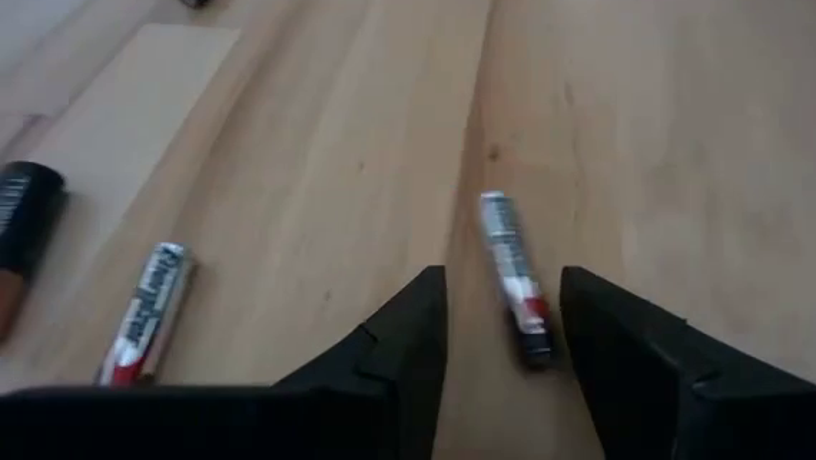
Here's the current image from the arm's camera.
Within the frame, could more equal-width items be lined up side by side to the left of the dark-and-copper battery at (33, 195) than to its right?
A: no
B: yes
A

If the gripper's shell got scuffed by the dark-and-copper battery at (33, 195), which side, left or right in the camera's view, would the scuff most likely be on?
A: left
B: right
A

